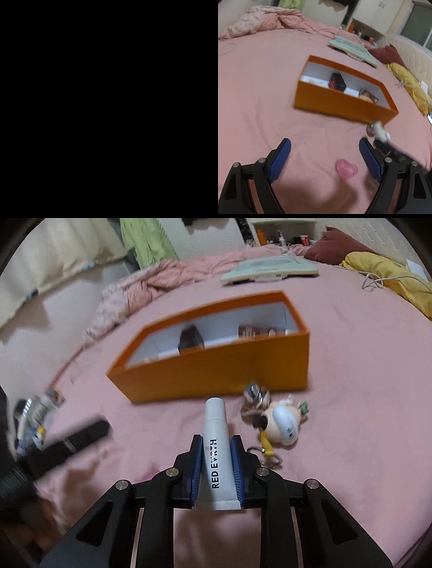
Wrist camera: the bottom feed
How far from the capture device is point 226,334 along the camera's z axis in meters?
0.256

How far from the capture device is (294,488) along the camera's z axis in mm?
64

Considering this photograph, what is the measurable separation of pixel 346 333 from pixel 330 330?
0.026m

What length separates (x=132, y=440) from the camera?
0.622 ft

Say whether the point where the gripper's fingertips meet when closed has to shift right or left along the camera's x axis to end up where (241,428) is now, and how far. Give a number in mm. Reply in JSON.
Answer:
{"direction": "right", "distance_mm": 23}

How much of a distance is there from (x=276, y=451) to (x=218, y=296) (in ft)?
1.675

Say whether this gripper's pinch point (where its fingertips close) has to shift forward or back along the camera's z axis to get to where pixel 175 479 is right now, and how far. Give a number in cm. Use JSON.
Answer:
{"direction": "back", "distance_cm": 5.8}

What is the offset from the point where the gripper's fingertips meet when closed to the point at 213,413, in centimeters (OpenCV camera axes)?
(-0.2, -2.4, 0.4)

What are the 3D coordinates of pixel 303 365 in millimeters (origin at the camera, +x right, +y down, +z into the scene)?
(79, -30, 133)

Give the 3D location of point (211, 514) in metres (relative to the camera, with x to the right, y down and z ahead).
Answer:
(-0.003, 0.091, 0.108)

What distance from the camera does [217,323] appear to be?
24.4 cm

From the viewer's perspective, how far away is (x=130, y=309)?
0.839 metres

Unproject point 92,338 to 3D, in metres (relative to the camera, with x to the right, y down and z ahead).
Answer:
(-0.750, -0.368, 0.761)

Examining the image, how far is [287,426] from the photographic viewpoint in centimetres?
11.3

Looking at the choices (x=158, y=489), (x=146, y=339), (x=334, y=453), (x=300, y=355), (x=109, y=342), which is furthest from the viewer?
(x=109, y=342)

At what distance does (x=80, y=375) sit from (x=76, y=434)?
643 mm

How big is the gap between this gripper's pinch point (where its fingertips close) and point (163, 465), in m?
0.065

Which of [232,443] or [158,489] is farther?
[232,443]

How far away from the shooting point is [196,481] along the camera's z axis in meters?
0.077

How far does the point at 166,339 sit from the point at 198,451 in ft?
0.803

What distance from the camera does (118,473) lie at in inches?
6.32

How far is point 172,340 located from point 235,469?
0.847ft

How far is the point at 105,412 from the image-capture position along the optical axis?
0.257 m

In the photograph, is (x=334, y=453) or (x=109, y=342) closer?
(x=334, y=453)

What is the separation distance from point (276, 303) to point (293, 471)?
0.213 meters

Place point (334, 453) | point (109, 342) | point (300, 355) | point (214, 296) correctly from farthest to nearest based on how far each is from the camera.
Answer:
point (109, 342) > point (214, 296) > point (300, 355) > point (334, 453)

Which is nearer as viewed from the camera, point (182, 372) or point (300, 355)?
point (300, 355)
